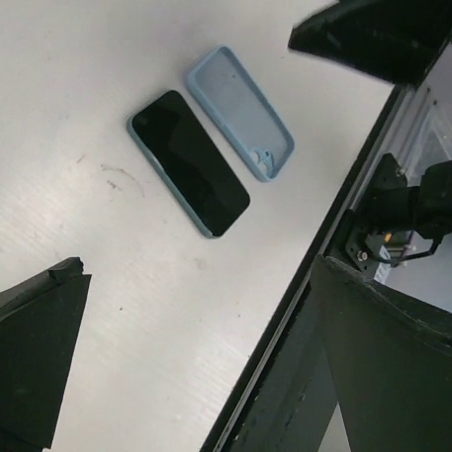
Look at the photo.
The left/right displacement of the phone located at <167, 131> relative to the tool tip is 3.7 centimeters to the left.
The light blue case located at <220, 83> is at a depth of 42.8 centimeters.
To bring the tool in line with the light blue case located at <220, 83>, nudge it right.
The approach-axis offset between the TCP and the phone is 22.9 centimeters.
